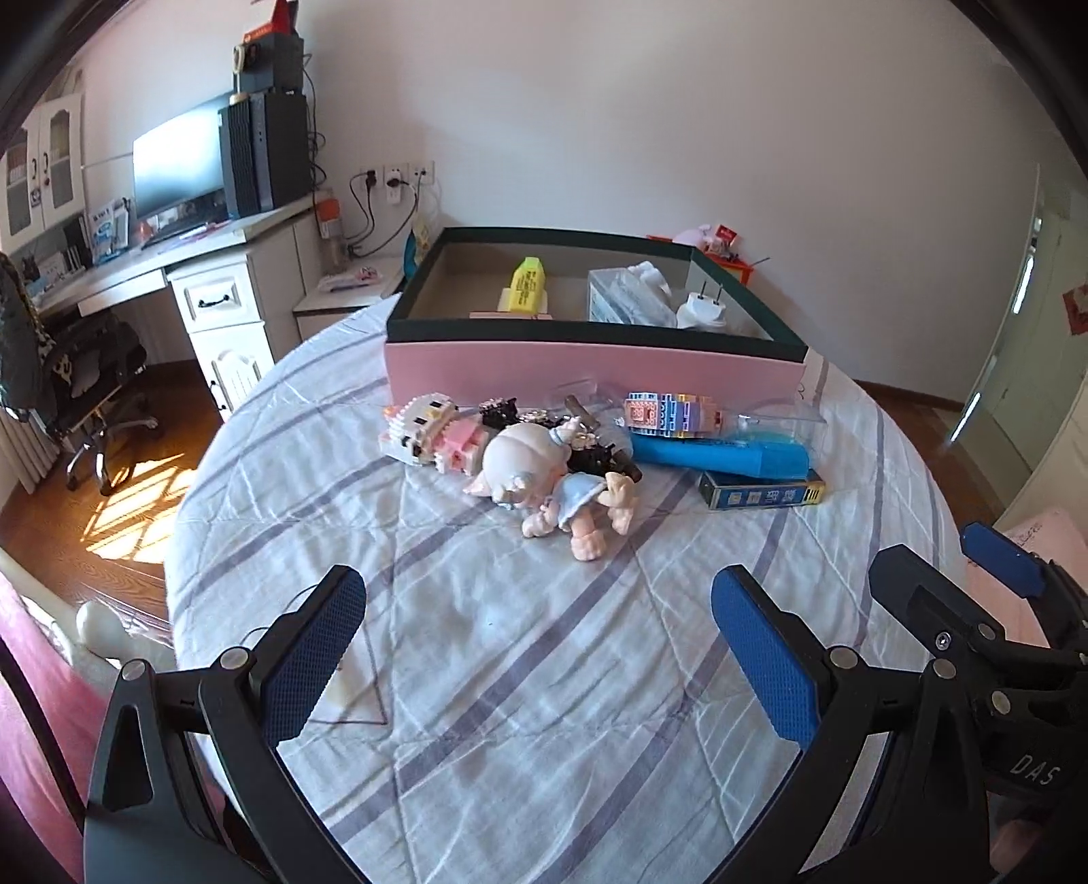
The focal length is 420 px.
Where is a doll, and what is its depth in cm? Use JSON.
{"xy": [523, 474], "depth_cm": 18.2}
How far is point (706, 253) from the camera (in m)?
1.201
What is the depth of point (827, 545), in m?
0.186
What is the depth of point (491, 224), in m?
1.255
